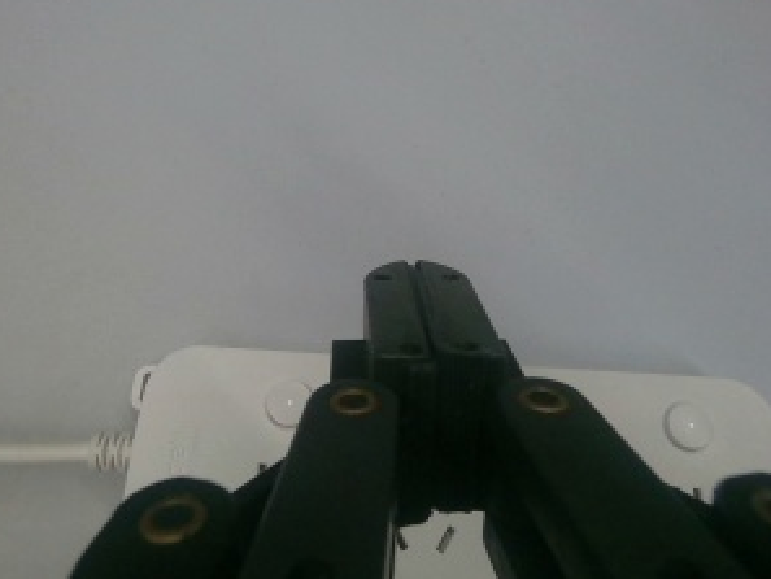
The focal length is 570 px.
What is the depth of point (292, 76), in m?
0.261
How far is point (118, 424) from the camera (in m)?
0.201
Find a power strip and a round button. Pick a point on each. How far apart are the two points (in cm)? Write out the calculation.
Power strip: pixel (219, 401), depth ~ 17.5 cm
Round button: pixel (689, 427), depth ~ 17.5 cm
Offset in the image plane ~ 14.7 cm
Depth offset = 17.5 - 17.5 = 0.0 cm
Straight-line distance = sqrt(offset in the image plane**2 + depth offset**2) = sqrt(14.7**2 + 0.0**2) = 14.7 cm
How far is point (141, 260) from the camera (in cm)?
22.4
